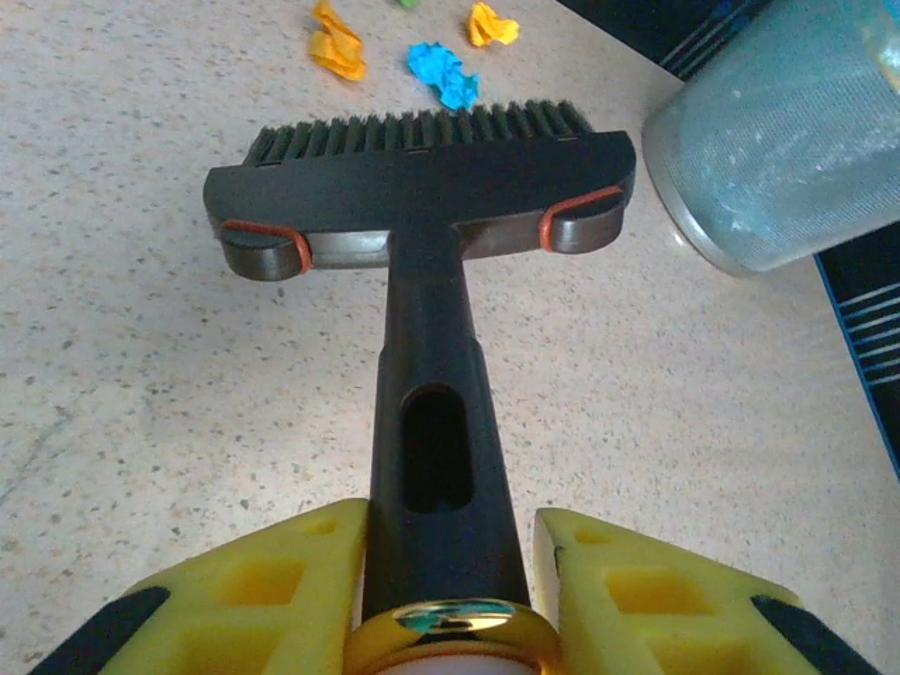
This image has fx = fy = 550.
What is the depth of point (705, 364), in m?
0.48
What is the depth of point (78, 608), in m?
0.19
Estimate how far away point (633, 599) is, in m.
0.07
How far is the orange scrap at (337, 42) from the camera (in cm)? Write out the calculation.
Physical size ≈ 3.2 cm
Edges: (315, 61), (351, 31)
Apparent size = sqrt((351 - 315)^2 + (61 - 31)^2) = 47 px
Depth = focal length * physical size / apparent size = 550 * 3.2 / 47 = 37.4 cm
